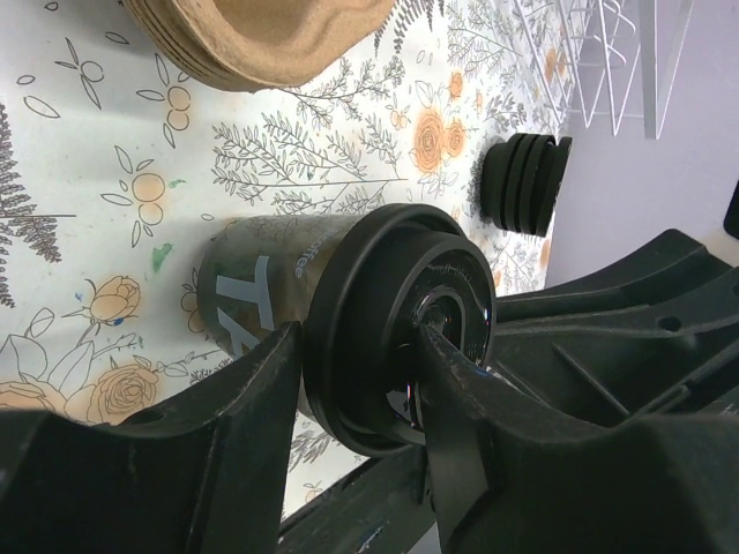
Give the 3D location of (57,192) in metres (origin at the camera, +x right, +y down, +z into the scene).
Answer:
(-0.100, -0.029, 0.148)

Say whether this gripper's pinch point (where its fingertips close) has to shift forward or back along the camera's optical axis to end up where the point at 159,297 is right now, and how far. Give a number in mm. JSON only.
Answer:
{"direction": "forward", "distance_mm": 34}

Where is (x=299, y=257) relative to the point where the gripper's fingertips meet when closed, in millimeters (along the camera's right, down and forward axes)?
(-20, -26, 7)

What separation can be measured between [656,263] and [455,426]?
0.604 feet

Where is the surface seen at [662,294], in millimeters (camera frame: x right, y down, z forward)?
(142, 6, 211)

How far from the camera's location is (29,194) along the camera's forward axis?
142 mm

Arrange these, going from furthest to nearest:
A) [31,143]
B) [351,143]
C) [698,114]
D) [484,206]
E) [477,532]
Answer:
[698,114] → [484,206] → [351,143] → [31,143] → [477,532]

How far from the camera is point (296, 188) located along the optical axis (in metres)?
0.233

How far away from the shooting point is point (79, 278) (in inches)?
6.23

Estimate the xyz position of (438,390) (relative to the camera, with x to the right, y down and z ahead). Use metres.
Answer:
(0.016, 0.023, 0.094)

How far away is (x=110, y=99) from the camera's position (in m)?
0.156

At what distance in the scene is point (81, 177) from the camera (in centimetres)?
15.3

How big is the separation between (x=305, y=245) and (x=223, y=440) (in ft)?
0.337

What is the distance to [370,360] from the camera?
12.8cm

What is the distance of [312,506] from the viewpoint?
0.297 meters

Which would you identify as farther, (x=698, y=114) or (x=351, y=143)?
(x=698, y=114)

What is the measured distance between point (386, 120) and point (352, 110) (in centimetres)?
3.3

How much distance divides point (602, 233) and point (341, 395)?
2.031ft

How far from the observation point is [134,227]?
0.559ft

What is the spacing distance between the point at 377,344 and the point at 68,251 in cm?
11.2

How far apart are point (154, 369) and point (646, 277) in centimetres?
22.2

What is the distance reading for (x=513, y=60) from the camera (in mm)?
421

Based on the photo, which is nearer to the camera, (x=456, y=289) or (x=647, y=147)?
(x=456, y=289)

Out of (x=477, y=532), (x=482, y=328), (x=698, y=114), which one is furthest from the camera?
(x=698, y=114)

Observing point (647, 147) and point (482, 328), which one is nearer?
point (482, 328)

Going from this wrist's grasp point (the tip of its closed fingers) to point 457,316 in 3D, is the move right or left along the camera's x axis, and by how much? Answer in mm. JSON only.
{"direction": "right", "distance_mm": 36}

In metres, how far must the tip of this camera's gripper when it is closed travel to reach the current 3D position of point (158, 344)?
0.091
